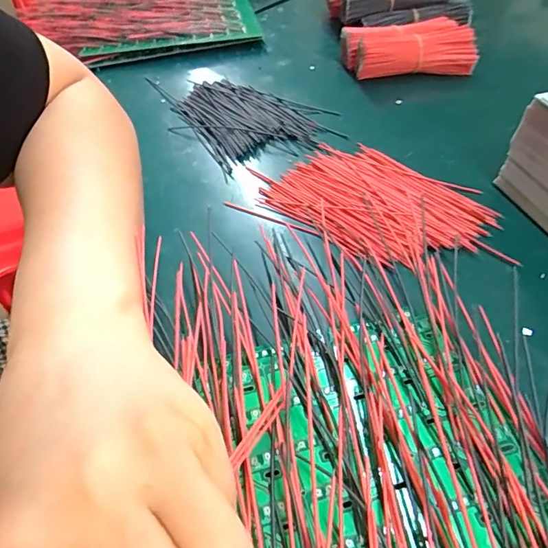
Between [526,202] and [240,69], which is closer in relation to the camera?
[526,202]

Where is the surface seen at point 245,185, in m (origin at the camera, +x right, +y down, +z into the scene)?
(-0.023, -0.071, 0.353)

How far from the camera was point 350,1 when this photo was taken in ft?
1.580

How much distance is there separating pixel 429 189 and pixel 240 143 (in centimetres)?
16.1

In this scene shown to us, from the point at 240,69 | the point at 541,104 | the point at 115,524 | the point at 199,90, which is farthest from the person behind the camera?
the point at 240,69

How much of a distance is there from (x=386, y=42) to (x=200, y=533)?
0.452m

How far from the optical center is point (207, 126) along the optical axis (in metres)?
0.403

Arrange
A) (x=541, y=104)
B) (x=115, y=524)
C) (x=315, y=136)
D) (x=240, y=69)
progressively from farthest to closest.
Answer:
(x=240, y=69), (x=315, y=136), (x=541, y=104), (x=115, y=524)

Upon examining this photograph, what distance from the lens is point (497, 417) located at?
19.3cm

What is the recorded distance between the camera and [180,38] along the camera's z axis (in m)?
0.504

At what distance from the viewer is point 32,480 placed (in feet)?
0.354

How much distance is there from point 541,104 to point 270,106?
0.228 m

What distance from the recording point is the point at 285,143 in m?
0.385

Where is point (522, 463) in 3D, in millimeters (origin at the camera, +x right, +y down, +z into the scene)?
(102, 78, 181)

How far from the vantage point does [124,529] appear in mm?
106

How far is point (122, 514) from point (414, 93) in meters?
0.458

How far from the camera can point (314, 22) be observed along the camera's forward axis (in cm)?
57.5

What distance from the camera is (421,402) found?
20.1 cm

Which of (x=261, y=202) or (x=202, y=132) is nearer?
(x=261, y=202)

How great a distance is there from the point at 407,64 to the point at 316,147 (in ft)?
0.532

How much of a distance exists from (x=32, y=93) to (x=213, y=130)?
0.178 m

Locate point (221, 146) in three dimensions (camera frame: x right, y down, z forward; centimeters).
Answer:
(-4.6, -11.1, 38.5)

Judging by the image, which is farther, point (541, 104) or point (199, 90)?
point (199, 90)
